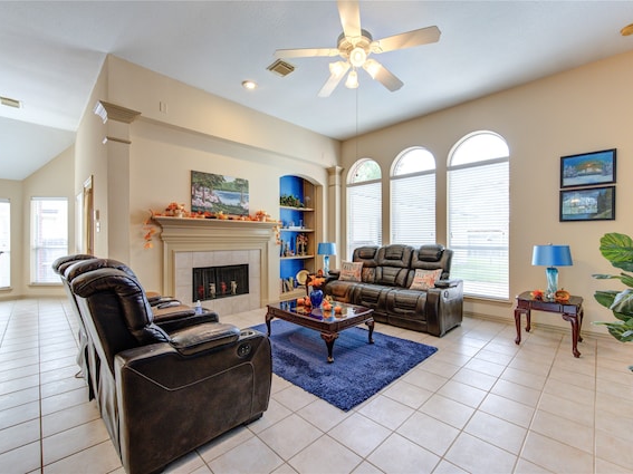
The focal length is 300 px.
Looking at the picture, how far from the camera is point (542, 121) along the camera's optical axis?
3.87 meters

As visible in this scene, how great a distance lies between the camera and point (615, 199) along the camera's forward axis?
10.9 ft

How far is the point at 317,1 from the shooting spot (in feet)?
8.57

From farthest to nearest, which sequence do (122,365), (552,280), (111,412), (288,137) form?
(288,137), (552,280), (111,412), (122,365)

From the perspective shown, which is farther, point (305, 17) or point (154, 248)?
point (154, 248)

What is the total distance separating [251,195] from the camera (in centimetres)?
517

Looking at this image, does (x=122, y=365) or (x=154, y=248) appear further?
(x=154, y=248)

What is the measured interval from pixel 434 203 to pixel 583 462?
3874 millimetres

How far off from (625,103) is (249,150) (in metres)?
5.06

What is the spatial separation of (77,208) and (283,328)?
501cm

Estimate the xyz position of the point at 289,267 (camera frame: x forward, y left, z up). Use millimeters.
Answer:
(6352, 552, -641)

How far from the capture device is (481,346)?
3.33 meters

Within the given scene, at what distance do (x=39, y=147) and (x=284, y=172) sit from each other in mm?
4643

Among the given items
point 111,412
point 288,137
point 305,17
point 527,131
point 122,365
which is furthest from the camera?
point 288,137

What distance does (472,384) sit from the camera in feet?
8.23

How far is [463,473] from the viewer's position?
1.57m

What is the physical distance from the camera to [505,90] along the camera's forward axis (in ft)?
13.7

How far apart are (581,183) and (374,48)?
10.2 ft

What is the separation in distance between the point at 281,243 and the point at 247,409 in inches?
158

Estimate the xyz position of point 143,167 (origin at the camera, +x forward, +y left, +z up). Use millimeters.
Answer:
(3998, 2250, 904)

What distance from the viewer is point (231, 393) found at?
190 cm

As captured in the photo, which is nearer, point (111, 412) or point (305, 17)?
point (111, 412)

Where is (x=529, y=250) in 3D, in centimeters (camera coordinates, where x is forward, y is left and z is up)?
(397, -295, -19)
